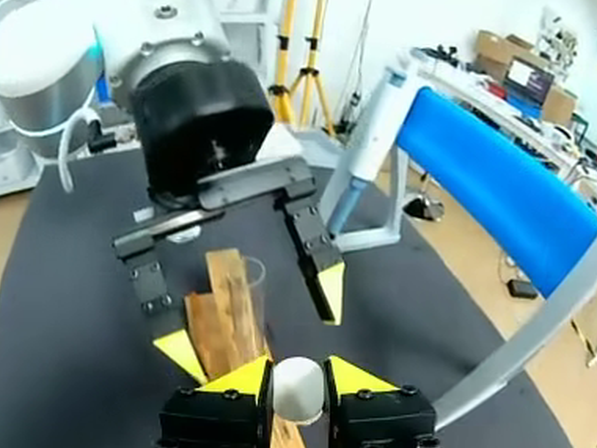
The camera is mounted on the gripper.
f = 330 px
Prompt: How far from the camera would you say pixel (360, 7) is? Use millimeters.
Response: 2122 millimeters

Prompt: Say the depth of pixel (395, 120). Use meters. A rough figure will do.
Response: 0.31 meters

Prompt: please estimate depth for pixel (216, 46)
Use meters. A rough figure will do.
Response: 0.20 meters

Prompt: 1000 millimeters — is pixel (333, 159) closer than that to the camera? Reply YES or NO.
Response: YES

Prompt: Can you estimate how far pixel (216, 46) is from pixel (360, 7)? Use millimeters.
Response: 2521 millimeters

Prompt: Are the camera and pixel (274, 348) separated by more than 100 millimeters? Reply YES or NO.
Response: YES

